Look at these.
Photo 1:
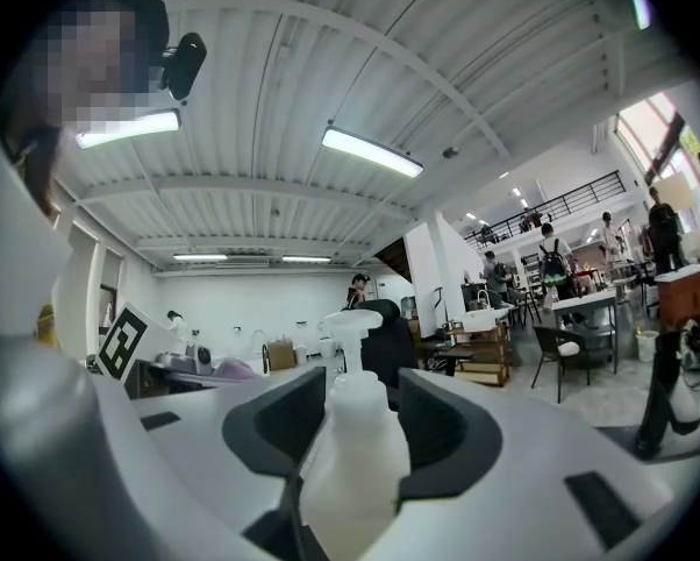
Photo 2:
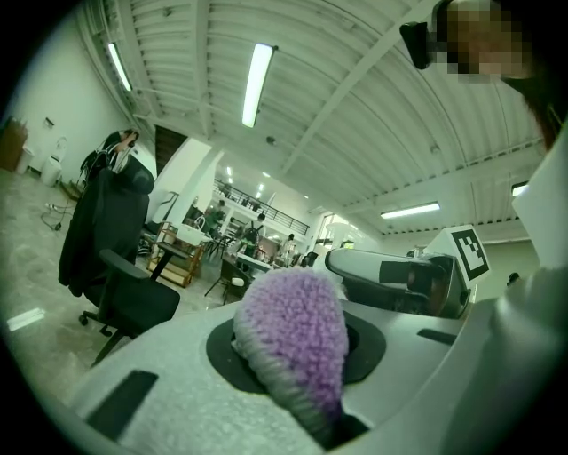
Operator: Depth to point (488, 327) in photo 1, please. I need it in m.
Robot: Around 1.60 m.
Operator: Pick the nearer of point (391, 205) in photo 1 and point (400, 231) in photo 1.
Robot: That would be point (391, 205) in photo 1.
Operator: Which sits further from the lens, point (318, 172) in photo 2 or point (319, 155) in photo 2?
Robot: Probably point (318, 172) in photo 2.
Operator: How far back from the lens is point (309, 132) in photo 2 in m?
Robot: Somewhere near 1.76 m.
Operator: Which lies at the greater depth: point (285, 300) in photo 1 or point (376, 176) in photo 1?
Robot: Point (285, 300) in photo 1 is farther.
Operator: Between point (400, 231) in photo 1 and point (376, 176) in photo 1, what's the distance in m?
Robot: The distance is about 1.54 m.
